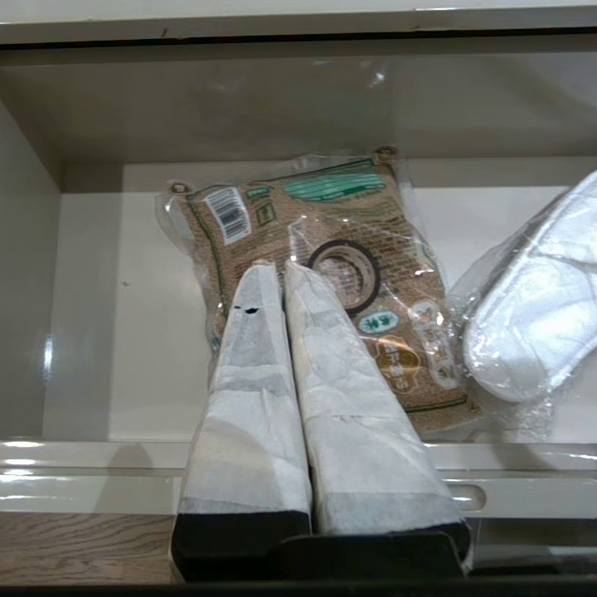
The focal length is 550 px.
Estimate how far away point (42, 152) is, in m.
0.484
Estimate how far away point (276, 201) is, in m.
0.480
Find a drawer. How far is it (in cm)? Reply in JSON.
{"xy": [70, 370], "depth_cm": 49.5}
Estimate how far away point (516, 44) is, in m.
0.362
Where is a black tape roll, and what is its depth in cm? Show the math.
Position in the image: (340, 249)
Edge pixels: (324, 242), (373, 300)
Span in the image = √((373 − 324)² + (300 − 242)²) = 76 px
Real span ≈ 6.3 cm
Depth = focal length × real span / span in the image = 550 × 6.3 / 76 = 45.6 cm
